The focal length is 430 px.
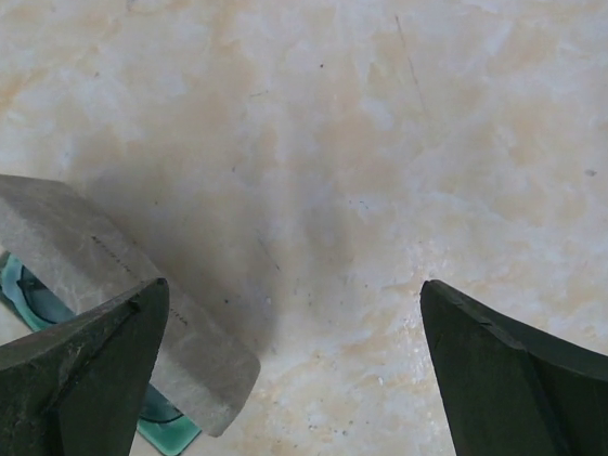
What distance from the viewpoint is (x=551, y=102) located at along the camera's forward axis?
256mm

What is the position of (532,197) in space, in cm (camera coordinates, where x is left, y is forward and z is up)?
(-13.9, 25.6, 1.8)

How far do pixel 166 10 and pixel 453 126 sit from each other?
194 millimetres

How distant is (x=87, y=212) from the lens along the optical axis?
9.16 inches

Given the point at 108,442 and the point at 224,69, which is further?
the point at 224,69

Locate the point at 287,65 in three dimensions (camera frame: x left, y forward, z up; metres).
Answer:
(0.010, 0.263, 0.101)

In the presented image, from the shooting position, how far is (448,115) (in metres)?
0.259

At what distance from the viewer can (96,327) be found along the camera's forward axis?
9.8cm

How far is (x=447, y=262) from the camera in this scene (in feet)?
0.846

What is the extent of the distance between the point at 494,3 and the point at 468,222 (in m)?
0.136

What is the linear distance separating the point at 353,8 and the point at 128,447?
0.845 ft

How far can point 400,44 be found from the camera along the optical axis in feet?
0.854

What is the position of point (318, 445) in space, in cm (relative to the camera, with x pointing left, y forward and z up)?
(-0.9, 26.0, -13.5)

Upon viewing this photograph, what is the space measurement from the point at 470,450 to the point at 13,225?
195mm

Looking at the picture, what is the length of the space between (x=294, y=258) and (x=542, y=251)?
151mm

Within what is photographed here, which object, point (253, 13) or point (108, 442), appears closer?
point (108, 442)

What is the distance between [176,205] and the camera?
0.265m

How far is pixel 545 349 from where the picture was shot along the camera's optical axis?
0.274ft

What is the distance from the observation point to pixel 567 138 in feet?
0.839

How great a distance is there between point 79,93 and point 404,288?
9.38 inches
